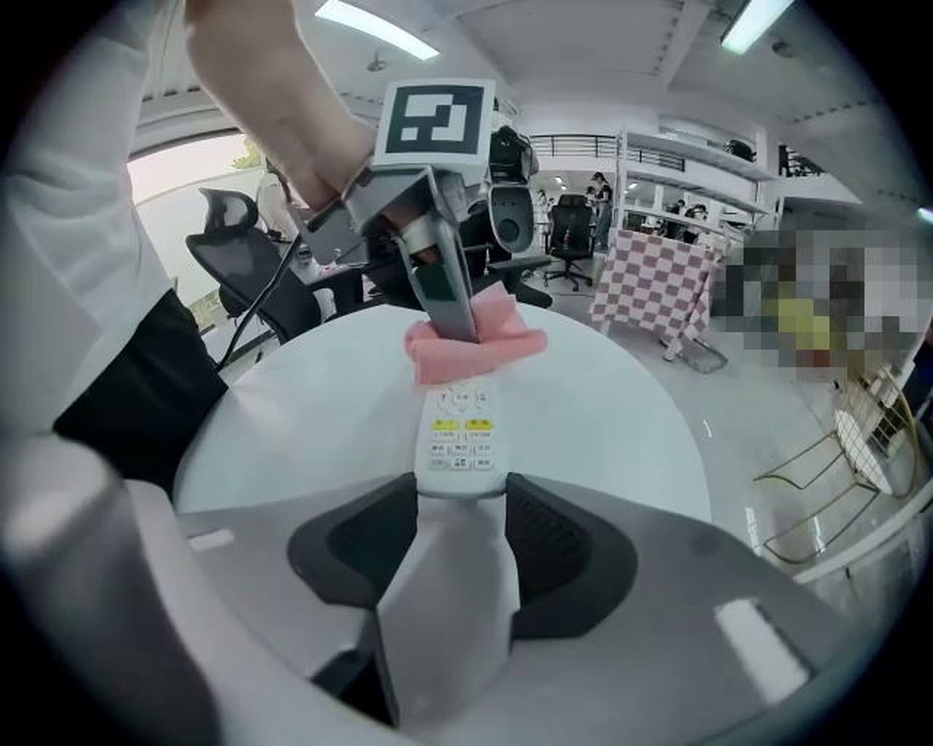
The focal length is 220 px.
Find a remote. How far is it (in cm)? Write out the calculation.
Pixel: (459, 432)
Endpoints: (417, 442), (501, 434)
Apparent span = sqrt((501 - 417)**2 + (442 - 434)**2) = 84 px
Actual span ~ 4.5 cm
Distance from the camera = focal length * actual span / apparent span = 220 * 4.5 / 84 = 11.8 cm
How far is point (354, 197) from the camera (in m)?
0.091
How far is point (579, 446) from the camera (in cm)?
14.7
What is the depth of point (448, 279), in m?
0.141
